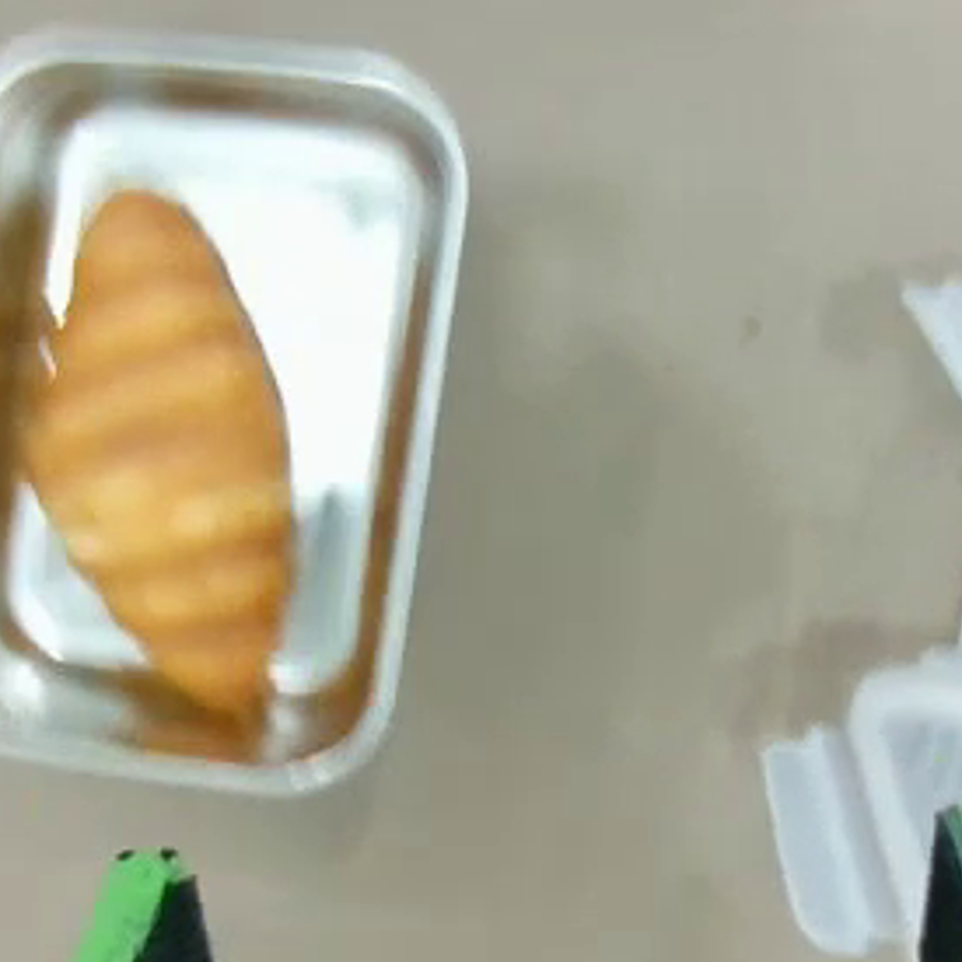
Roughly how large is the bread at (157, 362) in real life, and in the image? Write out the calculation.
Physical size ≈ 12.8 cm
Edge pixels: (157, 197), (157, 669)
Apparent size = 669 − 197 = 472 px
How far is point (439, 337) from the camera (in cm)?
29.8
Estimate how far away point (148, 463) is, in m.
0.31
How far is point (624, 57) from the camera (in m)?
0.34
